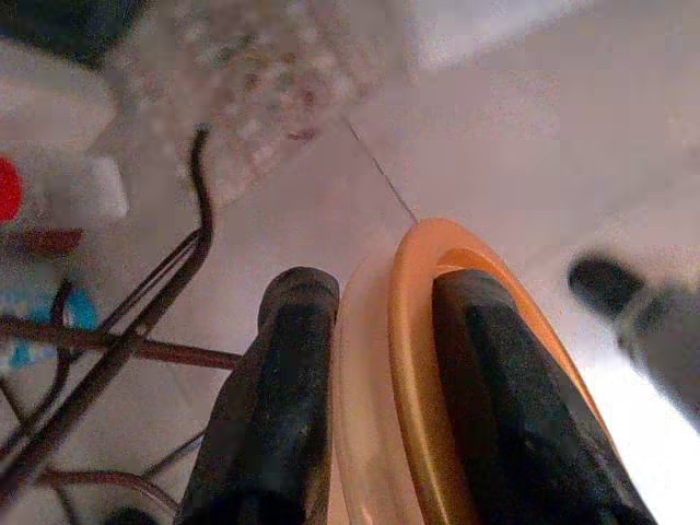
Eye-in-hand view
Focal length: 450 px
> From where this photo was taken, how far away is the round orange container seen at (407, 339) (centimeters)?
The round orange container seen at (407, 339) sits about 7.3 cm away.
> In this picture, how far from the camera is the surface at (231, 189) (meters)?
0.699 m from the camera.
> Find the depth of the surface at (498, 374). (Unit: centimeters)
Around 6.2 cm.
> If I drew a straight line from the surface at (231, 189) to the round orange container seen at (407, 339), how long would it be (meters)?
I get 0.670 m.
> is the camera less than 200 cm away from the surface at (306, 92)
Yes
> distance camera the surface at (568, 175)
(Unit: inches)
I'd estimate 22.6 in.
